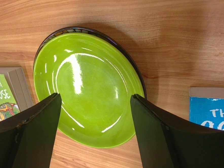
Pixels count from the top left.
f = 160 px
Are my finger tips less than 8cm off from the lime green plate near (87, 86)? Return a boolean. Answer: true
